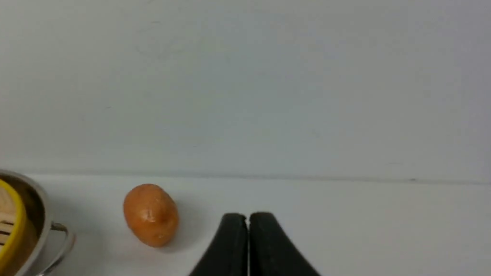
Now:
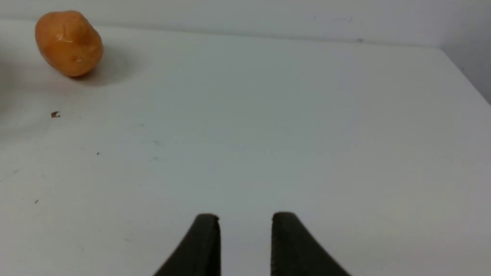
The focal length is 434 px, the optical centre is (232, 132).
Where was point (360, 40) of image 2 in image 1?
[412, 179]
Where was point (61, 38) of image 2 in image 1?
[146, 218]
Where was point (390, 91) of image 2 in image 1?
[445, 246]
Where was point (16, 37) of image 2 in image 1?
[103, 197]
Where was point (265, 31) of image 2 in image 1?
[319, 175]
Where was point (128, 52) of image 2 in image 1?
[198, 209]
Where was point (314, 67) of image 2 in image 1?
[369, 218]
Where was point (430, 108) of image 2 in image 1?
[486, 266]
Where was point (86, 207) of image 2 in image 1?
out of view
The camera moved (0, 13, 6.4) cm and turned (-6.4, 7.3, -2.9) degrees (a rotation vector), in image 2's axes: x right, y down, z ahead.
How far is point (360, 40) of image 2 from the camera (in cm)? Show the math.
Match in image 1: (412, 179)
Lens distortion: small
Without the rotation = (412, 179) rotated by (6.4, -7.3, 2.9) degrees = (348, 137)
Parallax in y = 137 - 40 = 97 px
Pixels from centre = 137 - 132 = 5 px
Depth = (focal length · move down - pixels from centre · move ahead) / parallax = (434 · 13 - 5 · 6.4) / 97 = (5642 - 32) / 97 = 5610 / 97 = 57.8 cm
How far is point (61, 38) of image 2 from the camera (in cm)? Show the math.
Match in image 1: (146, 218)
Lens distortion: small
Without the rotation = (146, 218) rotated by (6.4, -7.3, 2.9) degrees = (85, 165)
Parallax in y = 165 - 38 = 127 px
Pixels from centre = 165 - 132 = 33 px
Depth = (focal length · move down - pixels from centre · move ahead) / parallax = (434 · 13 - 33 · 6.4) / 127 = (5642 - 211.2) / 127 = 5430.8 / 127 = 42.8 cm
